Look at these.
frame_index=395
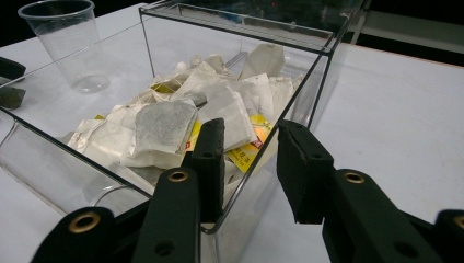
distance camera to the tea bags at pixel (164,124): 6.0 inches.
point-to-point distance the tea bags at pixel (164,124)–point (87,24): 7.5 inches.
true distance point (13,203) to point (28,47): 13.1 inches.
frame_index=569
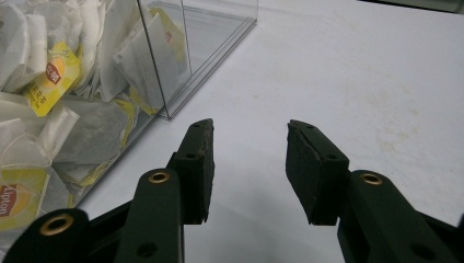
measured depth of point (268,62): 9.2 inches.
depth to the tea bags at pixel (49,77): 4.3 inches.
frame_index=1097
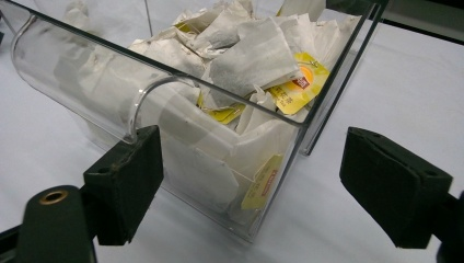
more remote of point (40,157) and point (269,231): Point (40,157).
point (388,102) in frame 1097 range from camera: 9.1 inches.
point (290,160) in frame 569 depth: 3.8 inches.
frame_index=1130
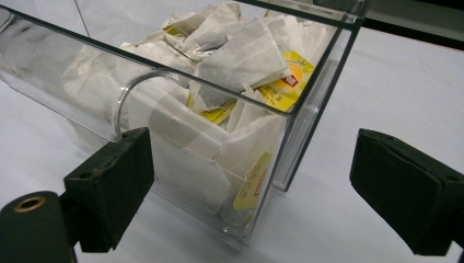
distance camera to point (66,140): 7.1 inches.
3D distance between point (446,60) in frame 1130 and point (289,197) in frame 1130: 11.8 inches.
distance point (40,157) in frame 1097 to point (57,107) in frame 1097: 2.1 inches.
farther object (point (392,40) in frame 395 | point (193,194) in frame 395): Point (392,40) in frame 395.
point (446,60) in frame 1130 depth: 11.6 inches.
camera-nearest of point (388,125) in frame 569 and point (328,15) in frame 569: Point (388,125) in frame 569.
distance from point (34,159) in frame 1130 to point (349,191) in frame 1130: 8.7 inches.
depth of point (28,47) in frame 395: 15.5 inches.
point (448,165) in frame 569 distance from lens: 6.1 inches.
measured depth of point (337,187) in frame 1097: 6.4 inches.
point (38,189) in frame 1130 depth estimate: 5.9 inches.
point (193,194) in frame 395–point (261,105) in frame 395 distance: 4.5 inches.
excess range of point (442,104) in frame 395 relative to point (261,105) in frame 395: 4.8 inches.
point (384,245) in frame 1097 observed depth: 5.5 inches.
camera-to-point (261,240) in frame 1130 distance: 5.4 inches.
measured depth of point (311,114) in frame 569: 7.3 inches.
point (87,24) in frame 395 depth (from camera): 10.1 inches.
